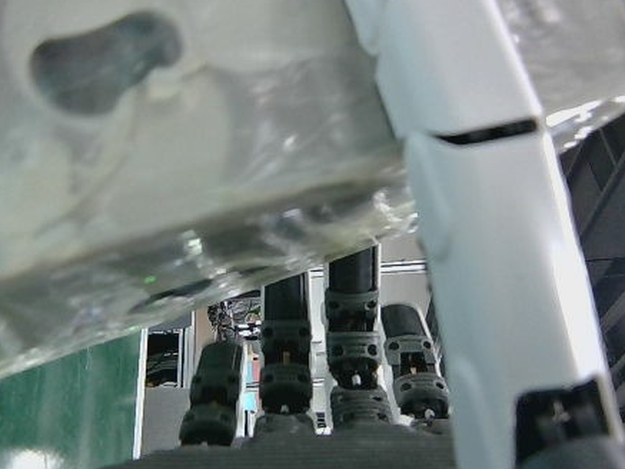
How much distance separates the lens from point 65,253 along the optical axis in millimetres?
169

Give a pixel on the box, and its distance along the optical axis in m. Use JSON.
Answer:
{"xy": [189, 116], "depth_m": 0.176}

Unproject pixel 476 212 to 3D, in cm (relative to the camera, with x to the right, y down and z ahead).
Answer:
(2.4, -0.3, 9.8)

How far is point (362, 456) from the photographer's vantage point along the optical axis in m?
0.108

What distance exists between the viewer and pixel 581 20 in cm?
17.9

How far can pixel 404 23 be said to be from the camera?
0.358ft

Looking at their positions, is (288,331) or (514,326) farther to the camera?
(288,331)

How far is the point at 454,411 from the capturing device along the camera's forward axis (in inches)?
3.96

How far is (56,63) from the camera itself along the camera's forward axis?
0.181 metres

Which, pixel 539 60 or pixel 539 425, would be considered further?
pixel 539 60

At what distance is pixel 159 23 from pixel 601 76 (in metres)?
0.116

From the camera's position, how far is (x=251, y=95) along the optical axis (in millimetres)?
171

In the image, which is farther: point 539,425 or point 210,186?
point 210,186

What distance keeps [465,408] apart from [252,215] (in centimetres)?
9.0

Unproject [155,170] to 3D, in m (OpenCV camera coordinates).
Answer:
(-0.041, -0.017, 0.172)

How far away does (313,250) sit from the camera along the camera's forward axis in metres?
0.191

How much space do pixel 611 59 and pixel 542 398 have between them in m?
0.116

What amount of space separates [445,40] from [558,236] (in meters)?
0.034
